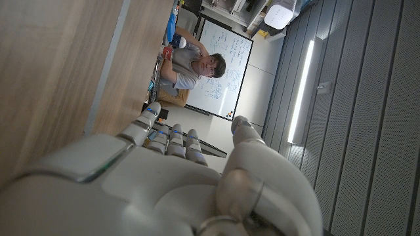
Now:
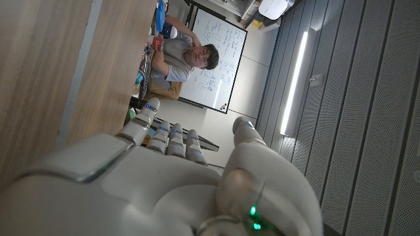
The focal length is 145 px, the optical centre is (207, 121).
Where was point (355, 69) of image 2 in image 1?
[364, 76]
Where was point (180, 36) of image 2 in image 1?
[188, 46]
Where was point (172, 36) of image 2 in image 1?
[181, 46]
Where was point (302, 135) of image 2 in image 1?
[311, 143]
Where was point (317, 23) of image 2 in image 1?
[324, 32]
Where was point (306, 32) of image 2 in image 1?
[312, 41]
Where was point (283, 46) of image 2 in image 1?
[289, 54]
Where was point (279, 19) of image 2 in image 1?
[284, 28]
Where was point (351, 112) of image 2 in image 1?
[362, 120]
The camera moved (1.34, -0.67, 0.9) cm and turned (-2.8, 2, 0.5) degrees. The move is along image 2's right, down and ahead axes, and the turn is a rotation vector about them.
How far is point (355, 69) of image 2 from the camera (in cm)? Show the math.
Same point in image 1: (364, 76)
Lens distortion: small
With the camera's turn undone = (364, 76) rotated by (2.8, -2, -0.5) degrees = (355, 69)
Shift in x = 355 − 355 = 0 px, too small to triangulate
Depth by eye ≈ 124.8 cm
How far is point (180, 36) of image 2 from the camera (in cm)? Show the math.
Same point in image 1: (188, 46)
Lens distortion: small, but non-square pixels can throw off triangulation
Depth by eye ≈ 130.3 cm
